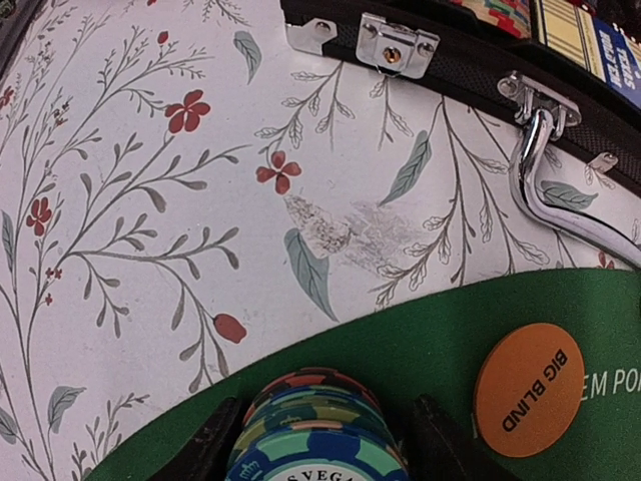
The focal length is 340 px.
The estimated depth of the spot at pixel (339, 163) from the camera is 11.6 centimetres.
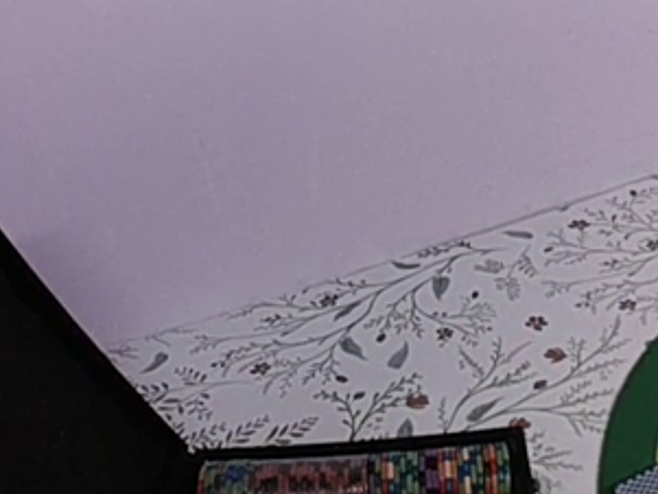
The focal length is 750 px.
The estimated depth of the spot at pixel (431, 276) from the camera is 62.6 centimetres.
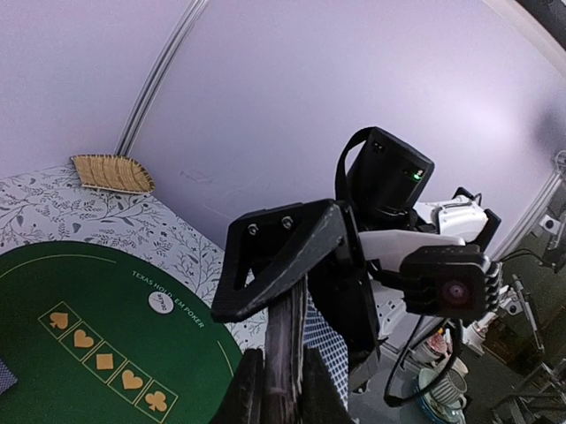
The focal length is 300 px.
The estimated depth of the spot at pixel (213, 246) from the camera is 73.7 centimetres.
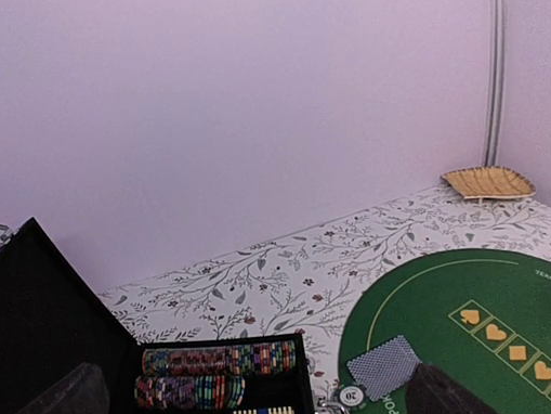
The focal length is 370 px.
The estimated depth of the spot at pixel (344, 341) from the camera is 45.0 centimetres.
